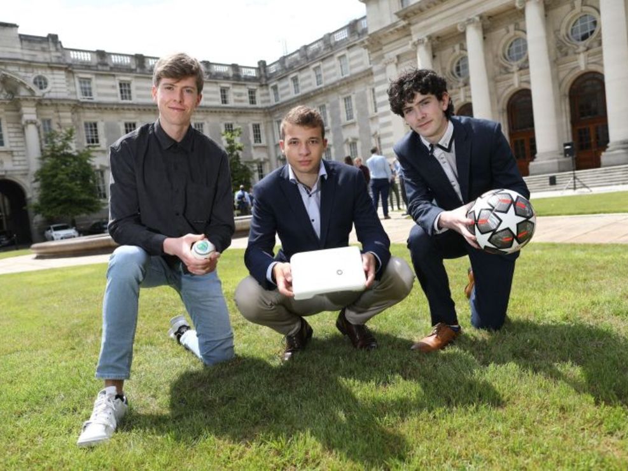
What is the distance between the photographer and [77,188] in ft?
111

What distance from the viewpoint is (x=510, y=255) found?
336cm

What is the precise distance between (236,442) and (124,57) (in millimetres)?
46484

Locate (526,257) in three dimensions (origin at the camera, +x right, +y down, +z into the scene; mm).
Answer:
(2713, 281, 6086)

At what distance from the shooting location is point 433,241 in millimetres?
3565

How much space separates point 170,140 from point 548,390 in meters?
2.86

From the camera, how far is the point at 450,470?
1872 millimetres

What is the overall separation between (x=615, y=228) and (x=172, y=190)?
282 inches

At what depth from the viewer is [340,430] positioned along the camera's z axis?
2.25 metres

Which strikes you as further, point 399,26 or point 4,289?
point 399,26

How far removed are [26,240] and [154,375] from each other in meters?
42.0

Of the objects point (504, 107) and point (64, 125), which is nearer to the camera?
point (504, 107)

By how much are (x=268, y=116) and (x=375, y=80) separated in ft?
63.1

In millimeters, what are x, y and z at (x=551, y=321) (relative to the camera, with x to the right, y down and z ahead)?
(1785, 644, 3589)

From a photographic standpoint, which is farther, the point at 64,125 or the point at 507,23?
the point at 64,125

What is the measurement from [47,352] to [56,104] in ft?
128

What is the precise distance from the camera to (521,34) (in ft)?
84.8

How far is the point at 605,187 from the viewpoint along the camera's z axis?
19352mm

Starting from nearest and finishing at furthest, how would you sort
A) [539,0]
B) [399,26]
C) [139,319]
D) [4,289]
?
[139,319], [4,289], [539,0], [399,26]

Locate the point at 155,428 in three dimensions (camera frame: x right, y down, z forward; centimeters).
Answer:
(-84, 102, 248)

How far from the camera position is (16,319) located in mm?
5579

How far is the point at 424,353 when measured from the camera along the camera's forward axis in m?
3.19

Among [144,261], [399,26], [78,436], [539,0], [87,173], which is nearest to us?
[78,436]
